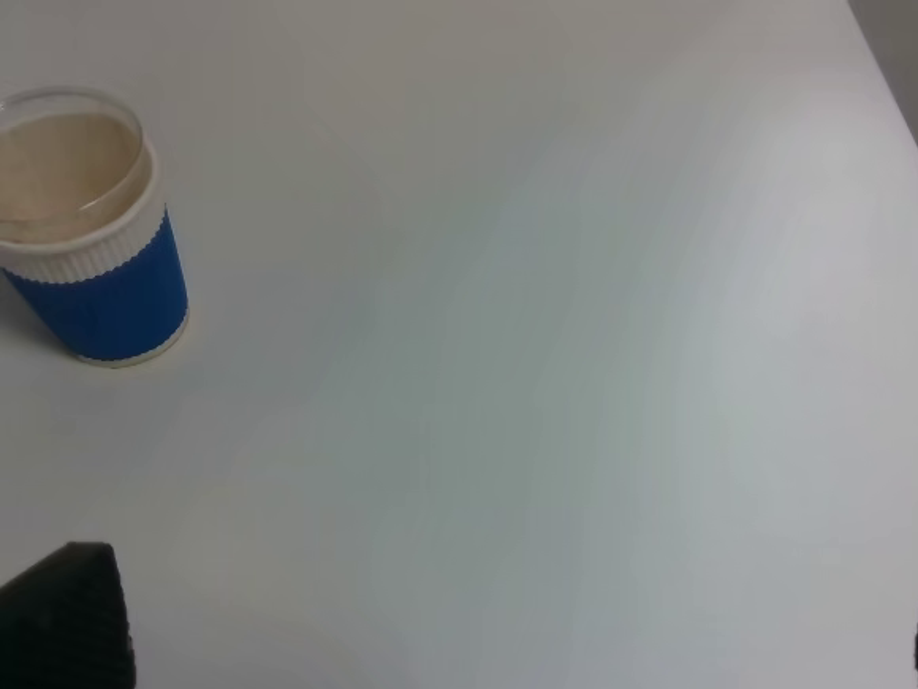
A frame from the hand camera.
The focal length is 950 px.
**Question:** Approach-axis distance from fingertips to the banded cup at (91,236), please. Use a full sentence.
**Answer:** The axial distance from the jaws to the banded cup at (91,236) is 0.242 metres.

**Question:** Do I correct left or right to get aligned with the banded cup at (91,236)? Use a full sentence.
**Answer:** Relative to the gripper, the banded cup at (91,236) is on the left.

